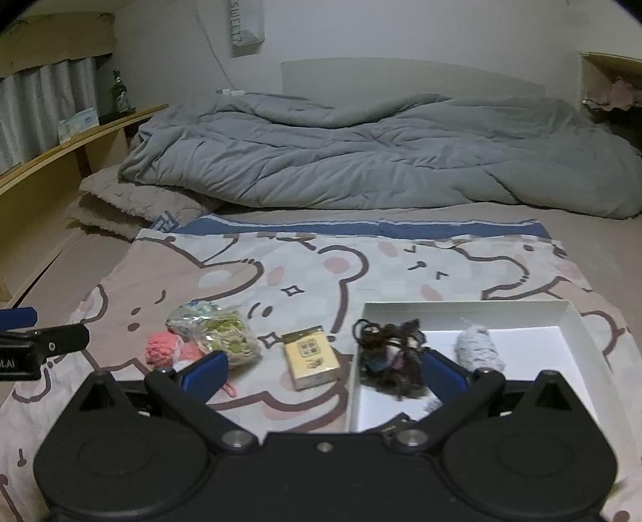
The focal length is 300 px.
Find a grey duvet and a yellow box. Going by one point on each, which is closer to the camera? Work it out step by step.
Grey duvet: at (424, 151), depth ≈ 73.8 cm
Yellow box: at (313, 363), depth ≈ 33.1 cm
Comparison: 33.1 < 73.8
Closer to the camera: yellow box
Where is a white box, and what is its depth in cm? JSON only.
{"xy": [536, 336], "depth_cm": 34.7}
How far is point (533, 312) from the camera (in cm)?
34.9
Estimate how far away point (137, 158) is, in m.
0.602
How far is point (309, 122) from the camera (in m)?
0.903
